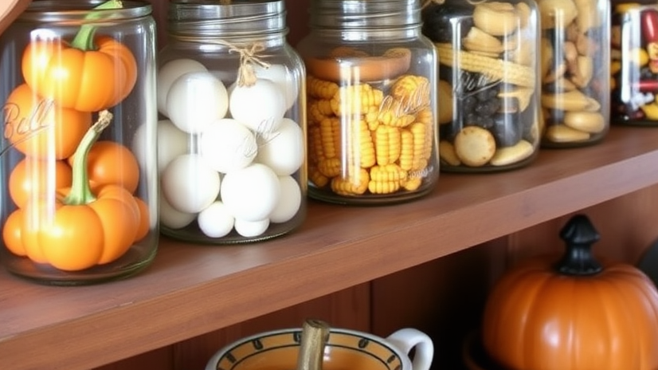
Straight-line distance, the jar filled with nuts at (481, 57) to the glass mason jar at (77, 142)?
Roughly 36 cm in a straight line.
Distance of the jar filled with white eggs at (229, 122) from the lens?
Around 124 cm.
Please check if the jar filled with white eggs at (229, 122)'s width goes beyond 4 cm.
yep
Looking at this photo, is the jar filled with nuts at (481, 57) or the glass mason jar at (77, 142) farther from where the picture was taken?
My answer is the jar filled with nuts.
